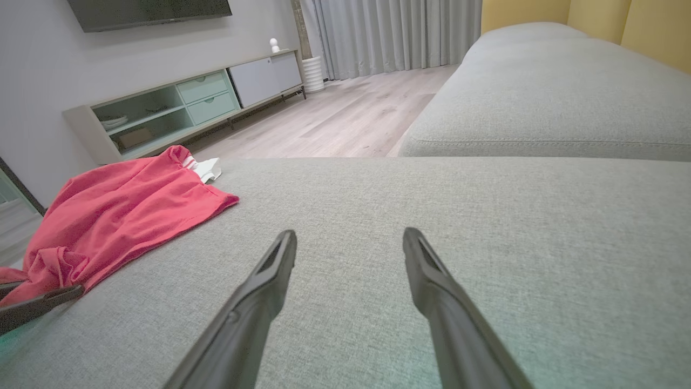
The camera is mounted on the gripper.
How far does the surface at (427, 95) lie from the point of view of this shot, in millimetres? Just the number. 2055
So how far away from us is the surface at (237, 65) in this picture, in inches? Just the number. 82.6
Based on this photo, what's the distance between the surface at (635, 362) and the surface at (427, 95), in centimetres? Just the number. 224.7
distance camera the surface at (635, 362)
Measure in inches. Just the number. 4.2
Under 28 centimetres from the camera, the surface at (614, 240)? yes
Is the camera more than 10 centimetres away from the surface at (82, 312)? yes
